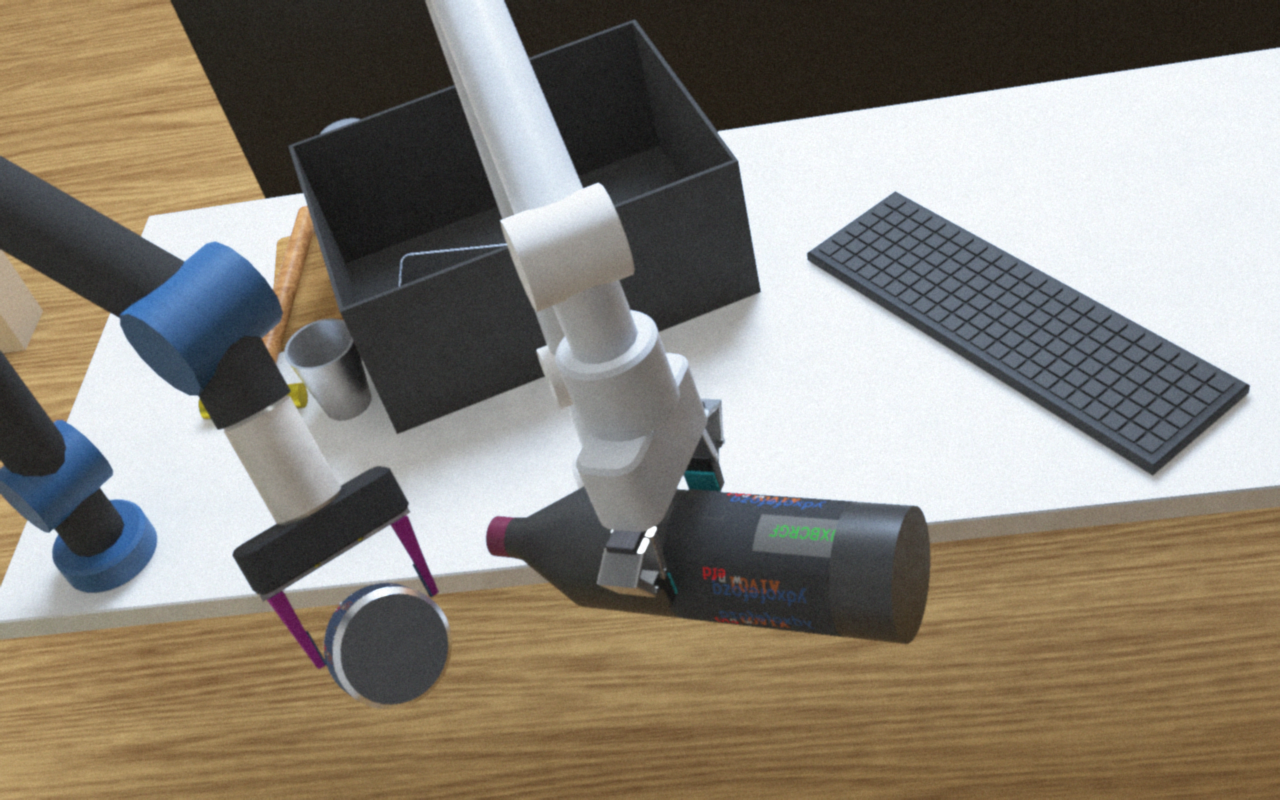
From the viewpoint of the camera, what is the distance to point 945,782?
6.135 feet

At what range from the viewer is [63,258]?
3.025 feet

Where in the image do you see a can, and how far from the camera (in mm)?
(387,645), 975 mm

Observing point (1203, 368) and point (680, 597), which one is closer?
point (680, 597)

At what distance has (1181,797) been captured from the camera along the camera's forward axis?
5.891ft

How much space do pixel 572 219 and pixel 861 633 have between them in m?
0.321

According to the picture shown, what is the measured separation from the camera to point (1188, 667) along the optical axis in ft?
6.290

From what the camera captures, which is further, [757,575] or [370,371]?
[370,371]

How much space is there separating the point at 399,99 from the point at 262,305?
1.175 metres

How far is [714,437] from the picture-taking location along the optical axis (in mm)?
974

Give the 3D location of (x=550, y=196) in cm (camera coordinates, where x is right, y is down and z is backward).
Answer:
(-5.0, -11.4, -79.3)

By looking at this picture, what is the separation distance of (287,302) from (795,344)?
574mm

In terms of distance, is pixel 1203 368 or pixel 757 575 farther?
pixel 1203 368

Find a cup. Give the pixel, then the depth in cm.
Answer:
(335,378), 139.7 cm

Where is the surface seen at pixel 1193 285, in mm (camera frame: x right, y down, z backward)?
(530, -110, -1353)

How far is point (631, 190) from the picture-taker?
1.616 metres

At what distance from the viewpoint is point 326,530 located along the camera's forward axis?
3.130 feet

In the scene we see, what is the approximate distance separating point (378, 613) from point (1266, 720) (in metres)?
1.353

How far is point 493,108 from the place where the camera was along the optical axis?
0.826 m
